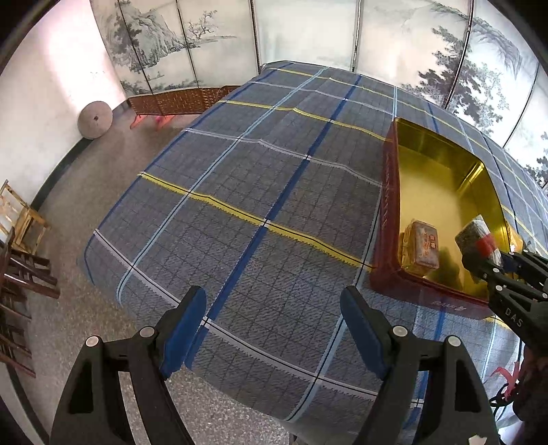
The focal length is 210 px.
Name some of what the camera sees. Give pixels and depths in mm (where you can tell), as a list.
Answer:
- plaid tablecloth (257, 192): 228 mm
- brown wrapped snack block (423, 248): 159 mm
- painted folding screen (308, 34)

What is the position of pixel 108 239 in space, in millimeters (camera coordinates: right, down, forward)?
(-207, 8, 207)

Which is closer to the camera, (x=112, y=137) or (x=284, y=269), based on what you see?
(x=284, y=269)

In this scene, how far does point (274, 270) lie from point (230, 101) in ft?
1.12

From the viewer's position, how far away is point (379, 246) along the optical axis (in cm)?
17.9

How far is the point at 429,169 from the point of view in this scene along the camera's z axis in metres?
0.24

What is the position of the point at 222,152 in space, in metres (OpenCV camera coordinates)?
(-0.069, -0.109, 0.267)

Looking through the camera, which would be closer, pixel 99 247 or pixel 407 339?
pixel 407 339

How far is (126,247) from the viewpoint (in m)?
0.20

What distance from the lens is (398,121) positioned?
0.751ft

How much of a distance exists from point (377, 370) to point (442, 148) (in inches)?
12.89

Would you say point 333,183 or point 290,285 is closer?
point 290,285

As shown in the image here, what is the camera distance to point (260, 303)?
0.17m

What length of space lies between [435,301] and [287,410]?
0.511 feet

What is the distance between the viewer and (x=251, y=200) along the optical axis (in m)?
0.22

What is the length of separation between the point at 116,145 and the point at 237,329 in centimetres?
218.5

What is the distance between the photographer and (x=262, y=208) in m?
0.22

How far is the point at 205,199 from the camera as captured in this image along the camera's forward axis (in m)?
0.23
